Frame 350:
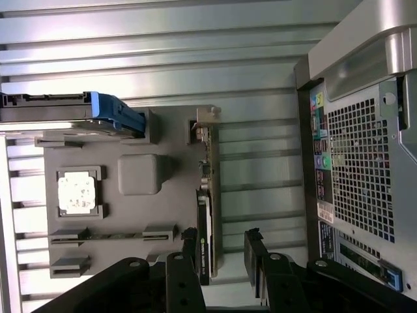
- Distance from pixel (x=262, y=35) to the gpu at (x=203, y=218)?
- approximately 24.1 cm
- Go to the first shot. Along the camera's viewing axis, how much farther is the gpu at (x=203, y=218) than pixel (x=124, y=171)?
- approximately 6.6 cm
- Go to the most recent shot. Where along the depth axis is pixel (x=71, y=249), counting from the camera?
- approximately 31.7 cm
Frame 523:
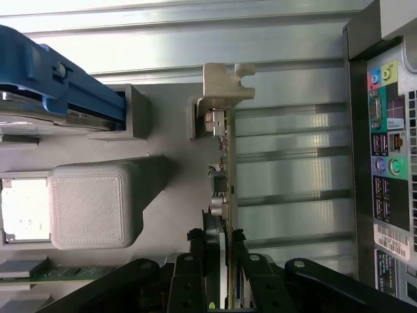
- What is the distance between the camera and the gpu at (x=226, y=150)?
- approximately 14.8 cm
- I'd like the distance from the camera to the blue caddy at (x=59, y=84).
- approximately 9.6 cm
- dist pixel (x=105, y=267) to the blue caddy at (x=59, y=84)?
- approximately 17.8 cm
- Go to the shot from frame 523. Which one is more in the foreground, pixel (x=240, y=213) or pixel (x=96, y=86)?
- pixel (x=96, y=86)
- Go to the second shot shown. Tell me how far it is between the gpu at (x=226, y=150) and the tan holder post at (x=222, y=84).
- approximately 4.1 cm
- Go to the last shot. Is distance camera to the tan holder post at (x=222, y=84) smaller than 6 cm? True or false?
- false
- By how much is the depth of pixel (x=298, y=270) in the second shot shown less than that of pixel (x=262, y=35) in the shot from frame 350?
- 22.9 cm
